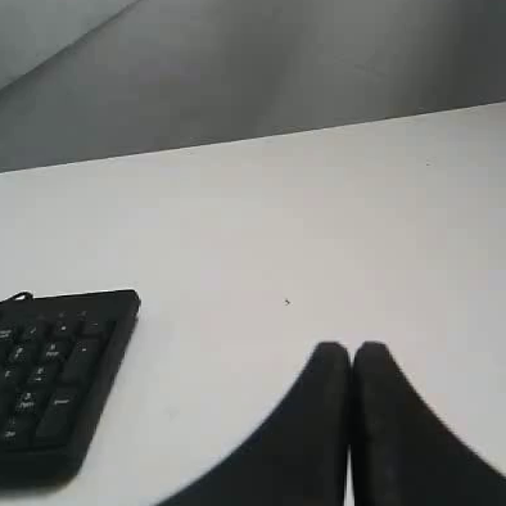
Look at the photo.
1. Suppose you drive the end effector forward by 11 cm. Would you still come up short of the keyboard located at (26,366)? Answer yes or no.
Yes
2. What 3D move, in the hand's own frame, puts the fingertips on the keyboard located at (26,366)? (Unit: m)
Left: 0.169 m / down: 0.106 m / forward: 0.199 m
